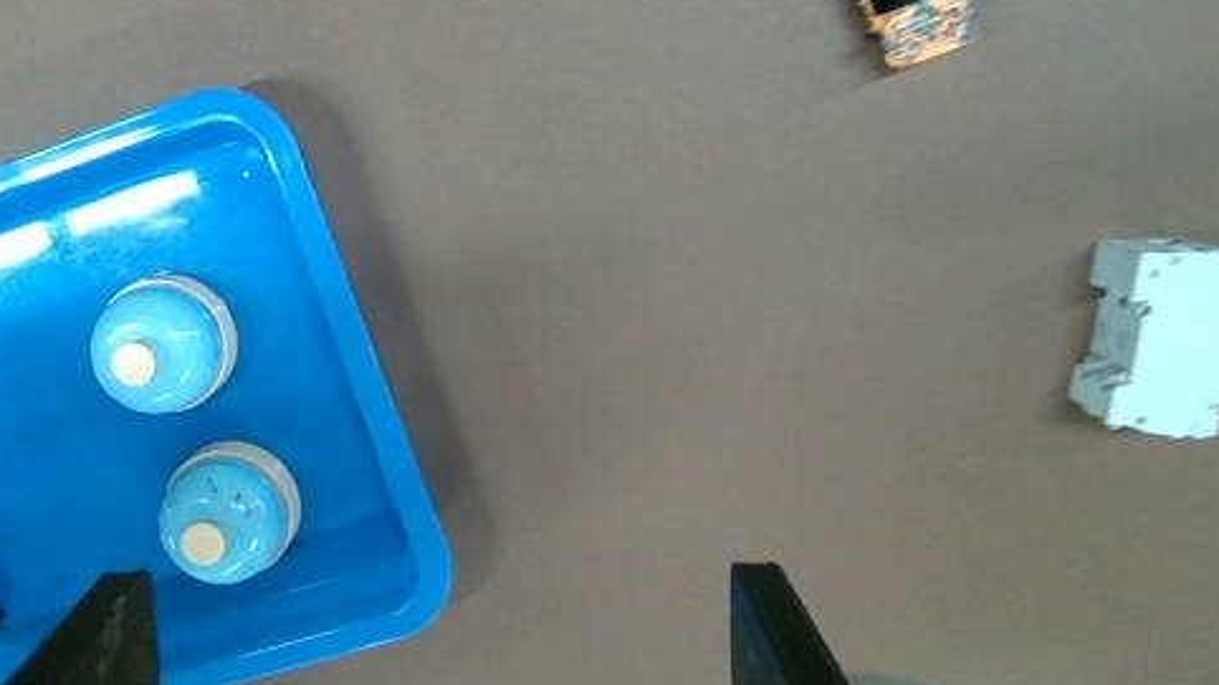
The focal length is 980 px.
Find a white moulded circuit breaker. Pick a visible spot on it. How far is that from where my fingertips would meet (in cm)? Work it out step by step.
Where the fingertips would meet: at (441, 584), depth ≈ 16.4 cm
White moulded circuit breaker: at (1189, 339), depth ≈ 39.2 cm
Forward = object depth - fingertip depth = 39.2 - 16.4 = 22.8 cm
Right of the fingertips ≈ 28.7 cm
Down from the fingertips ≈ -1.5 cm
Distance = √(forward² + right² + down²) = √(22.8² + 28.7² + (-1.5)²) = 36.7 cm
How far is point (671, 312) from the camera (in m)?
0.446
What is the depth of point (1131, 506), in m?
0.439
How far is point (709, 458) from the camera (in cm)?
45.5
